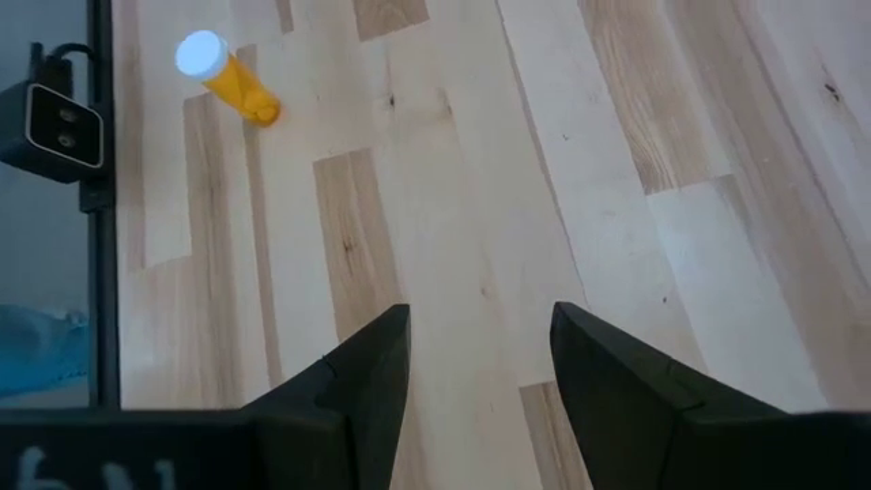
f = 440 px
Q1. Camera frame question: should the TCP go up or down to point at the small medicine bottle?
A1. Up

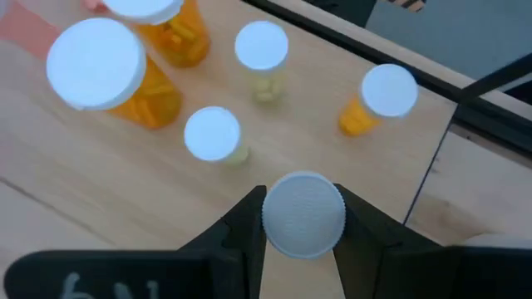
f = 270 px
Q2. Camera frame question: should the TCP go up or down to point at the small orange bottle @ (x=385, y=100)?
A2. Up

